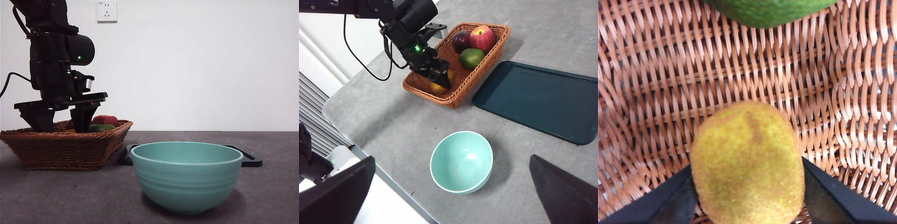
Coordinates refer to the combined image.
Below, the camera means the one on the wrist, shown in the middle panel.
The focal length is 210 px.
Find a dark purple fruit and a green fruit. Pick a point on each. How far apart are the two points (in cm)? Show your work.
Dark purple fruit: at (461, 41), depth ~ 59.4 cm
Green fruit: at (471, 57), depth ~ 54.5 cm
Gap across the image ~ 6.1 cm
Depth gap = 59.4 - 54.5 = 4.9 cm
Straight-line distance = sqrt(gap across the image**2 + depth gap**2) = sqrt(6.1**2 + 4.9**2) = 7.8 cm
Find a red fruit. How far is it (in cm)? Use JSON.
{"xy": [482, 37], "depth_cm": 55.1}
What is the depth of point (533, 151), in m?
0.403
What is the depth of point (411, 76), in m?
0.585
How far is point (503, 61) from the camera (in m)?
0.580
